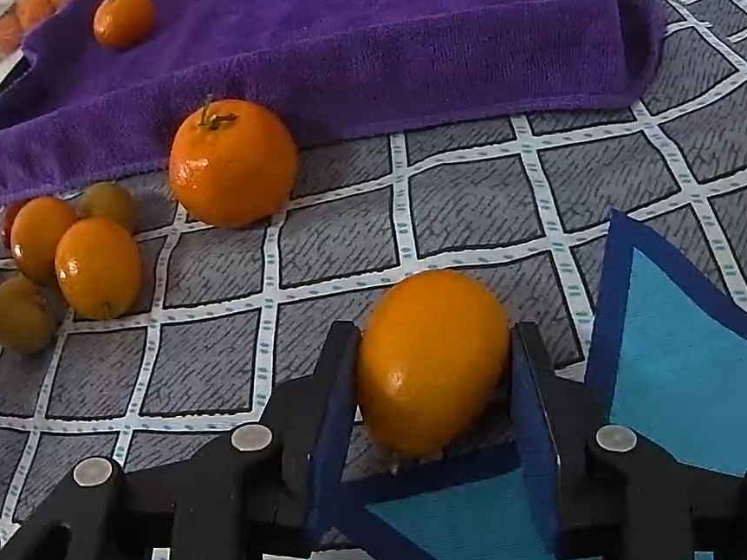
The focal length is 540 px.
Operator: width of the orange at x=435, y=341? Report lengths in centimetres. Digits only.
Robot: 2.9
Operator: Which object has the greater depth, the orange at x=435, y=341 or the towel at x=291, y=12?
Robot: towel
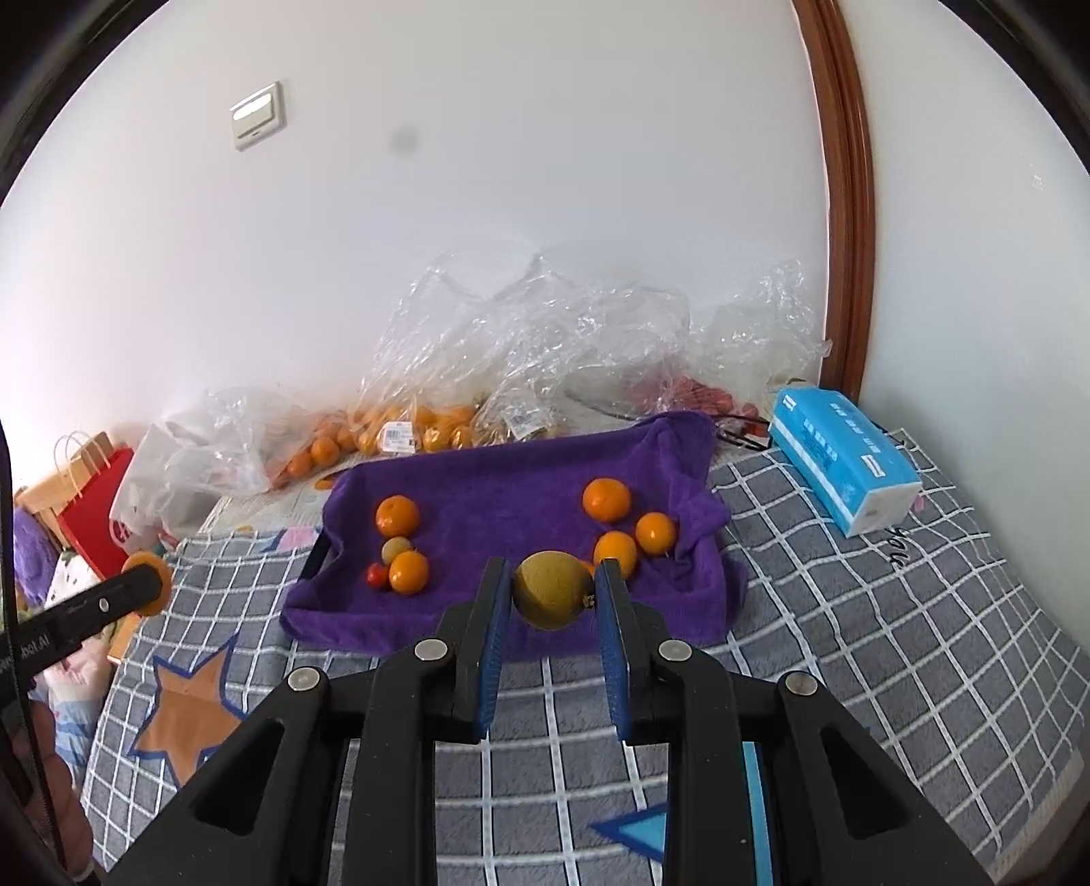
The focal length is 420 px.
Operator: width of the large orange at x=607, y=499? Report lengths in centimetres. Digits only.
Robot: 4.1
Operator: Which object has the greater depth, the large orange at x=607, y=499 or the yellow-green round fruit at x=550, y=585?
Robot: large orange
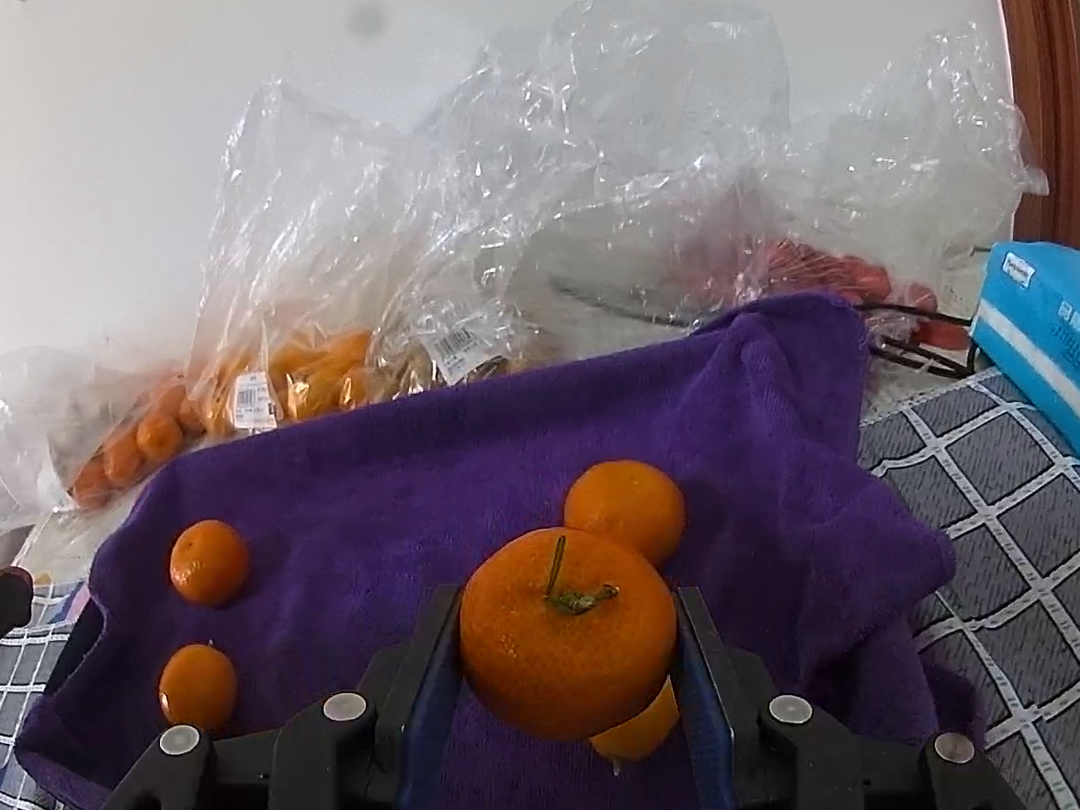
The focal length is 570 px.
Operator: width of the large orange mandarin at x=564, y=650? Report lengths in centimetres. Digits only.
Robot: 3.9
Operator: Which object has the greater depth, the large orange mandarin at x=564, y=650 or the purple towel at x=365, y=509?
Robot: purple towel
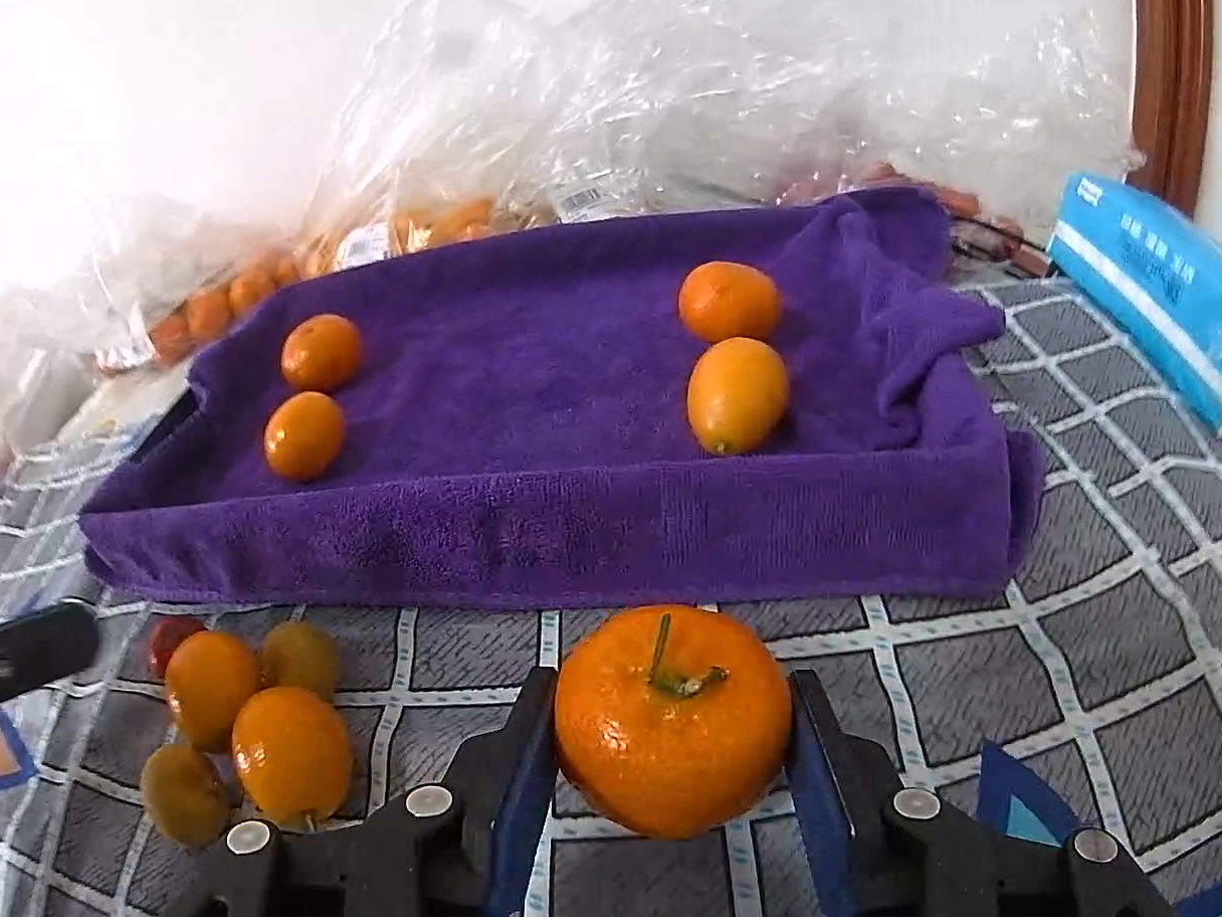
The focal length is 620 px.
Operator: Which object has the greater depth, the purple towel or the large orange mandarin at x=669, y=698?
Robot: purple towel
